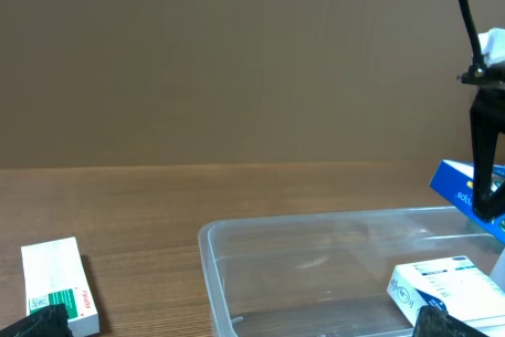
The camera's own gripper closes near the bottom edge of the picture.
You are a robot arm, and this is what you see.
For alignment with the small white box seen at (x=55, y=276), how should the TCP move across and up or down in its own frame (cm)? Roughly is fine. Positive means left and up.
(17, -13)
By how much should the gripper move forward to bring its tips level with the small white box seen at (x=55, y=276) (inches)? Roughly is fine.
7
